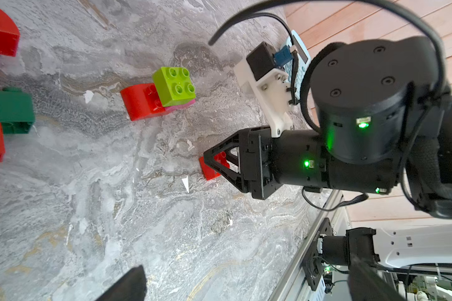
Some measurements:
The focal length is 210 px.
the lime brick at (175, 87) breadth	4 centimetres
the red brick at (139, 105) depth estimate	22 centimetres
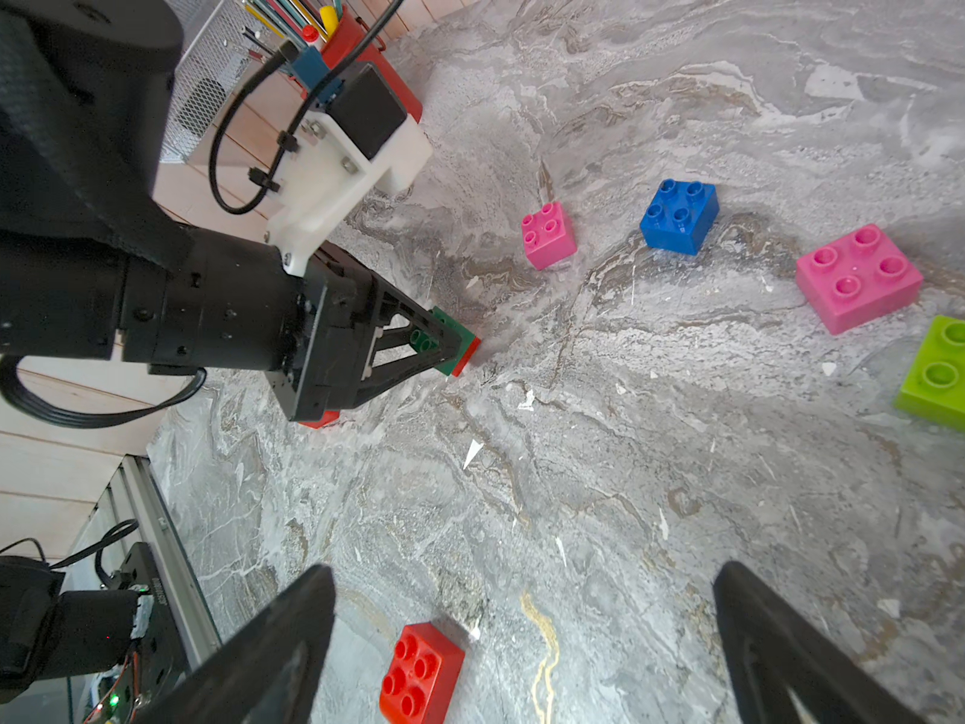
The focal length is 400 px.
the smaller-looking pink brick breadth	4 centimetres
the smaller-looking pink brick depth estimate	28 centimetres
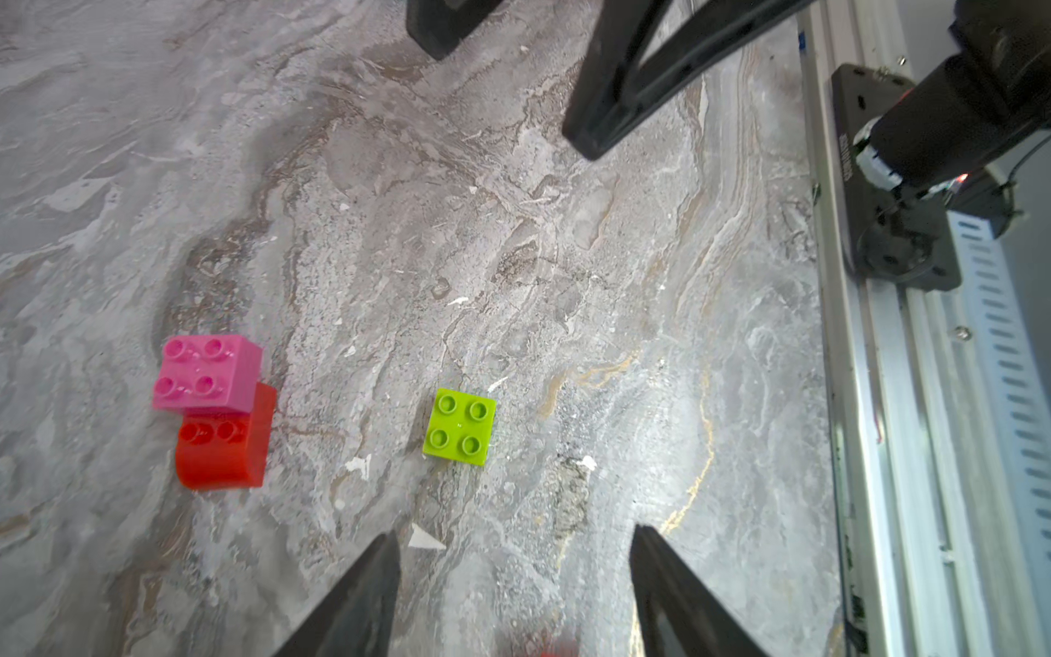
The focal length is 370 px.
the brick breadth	3 centimetres
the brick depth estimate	19 centimetres
